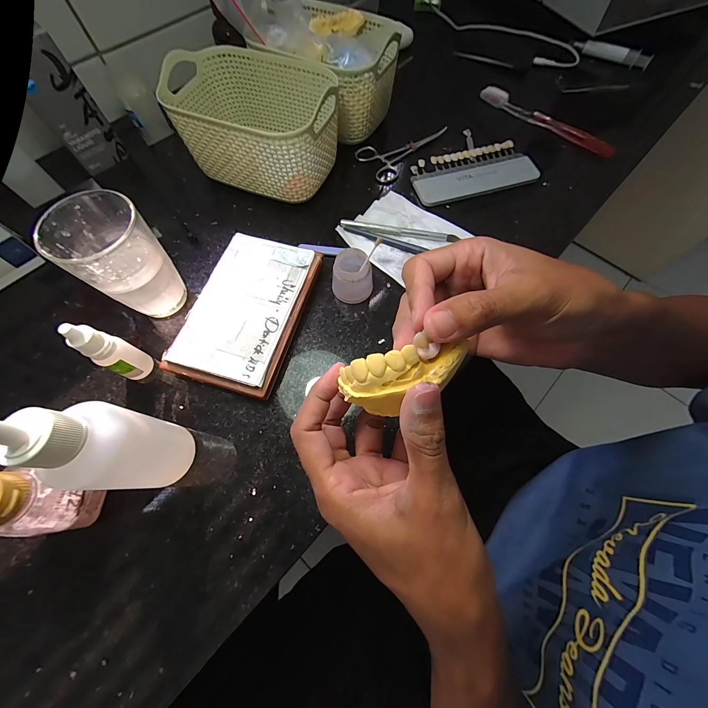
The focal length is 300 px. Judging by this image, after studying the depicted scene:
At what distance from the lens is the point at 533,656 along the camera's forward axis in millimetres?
221

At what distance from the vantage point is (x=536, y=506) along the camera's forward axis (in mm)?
308

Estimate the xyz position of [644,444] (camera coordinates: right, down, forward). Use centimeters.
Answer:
(26.1, 8.2, 26.7)

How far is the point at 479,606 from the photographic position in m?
0.13

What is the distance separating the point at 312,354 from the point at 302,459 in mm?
126

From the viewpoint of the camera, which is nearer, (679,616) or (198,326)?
(679,616)

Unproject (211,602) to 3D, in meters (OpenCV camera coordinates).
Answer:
(-0.097, 0.170, 0.203)

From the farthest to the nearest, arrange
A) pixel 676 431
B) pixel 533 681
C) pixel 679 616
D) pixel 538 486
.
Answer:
pixel 538 486 > pixel 676 431 > pixel 533 681 > pixel 679 616

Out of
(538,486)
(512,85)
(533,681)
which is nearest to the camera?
(533,681)

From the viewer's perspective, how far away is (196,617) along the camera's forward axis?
0.656 ft

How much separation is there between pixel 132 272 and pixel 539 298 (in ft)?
0.89

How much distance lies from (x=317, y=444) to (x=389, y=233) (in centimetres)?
25.1

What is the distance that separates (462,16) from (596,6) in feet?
0.97

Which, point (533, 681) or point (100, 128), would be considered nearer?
point (533, 681)

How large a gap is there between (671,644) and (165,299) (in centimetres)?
40.5

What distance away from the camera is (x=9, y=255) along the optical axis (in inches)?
11.63

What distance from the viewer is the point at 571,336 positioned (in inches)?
6.44

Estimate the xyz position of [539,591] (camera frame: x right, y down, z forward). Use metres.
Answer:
(0.154, 0.197, 0.247)

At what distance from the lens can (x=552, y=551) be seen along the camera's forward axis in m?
0.27

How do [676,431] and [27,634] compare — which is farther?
[676,431]

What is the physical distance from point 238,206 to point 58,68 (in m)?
0.20

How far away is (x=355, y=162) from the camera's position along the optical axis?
372 millimetres

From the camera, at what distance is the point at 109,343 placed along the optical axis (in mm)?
226
